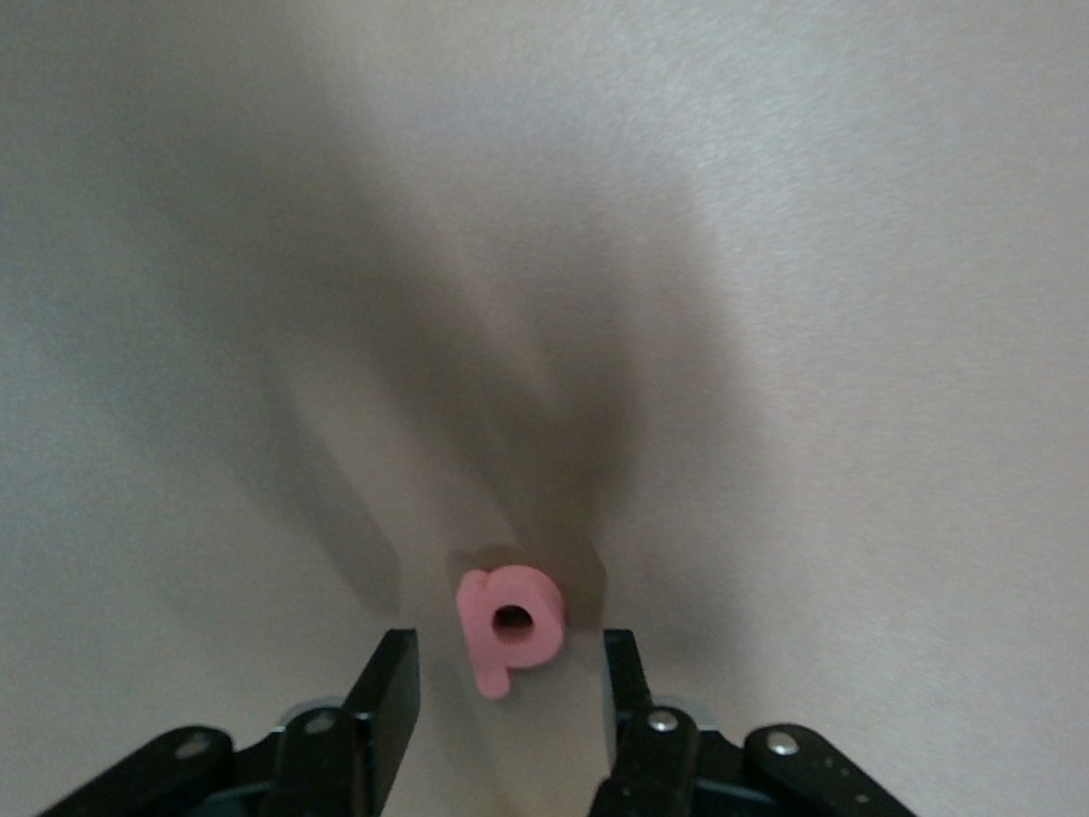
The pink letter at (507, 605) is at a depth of 15.8 cm.
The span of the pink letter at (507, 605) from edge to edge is 2.4 cm.
